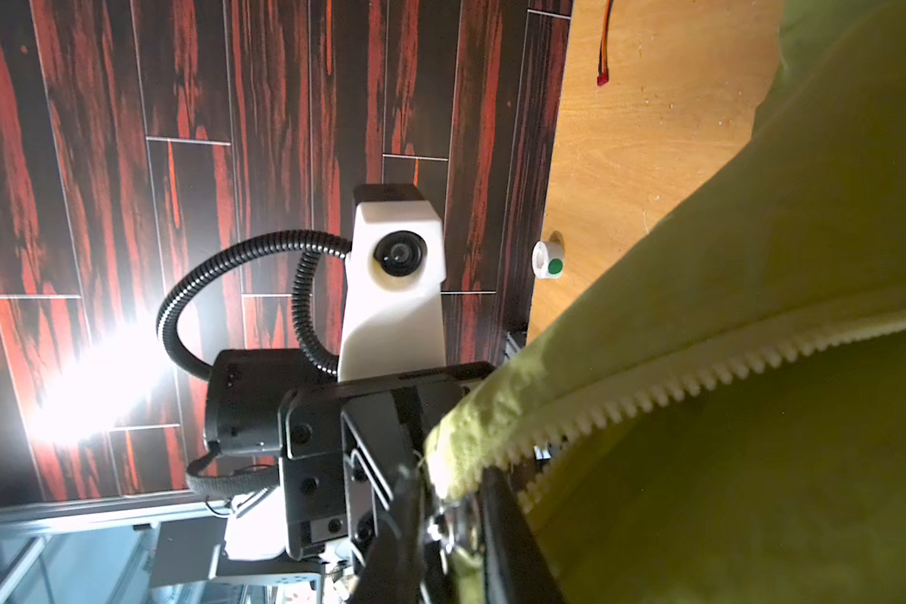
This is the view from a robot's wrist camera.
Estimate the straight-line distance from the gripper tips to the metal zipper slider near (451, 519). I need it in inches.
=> 0.2 in
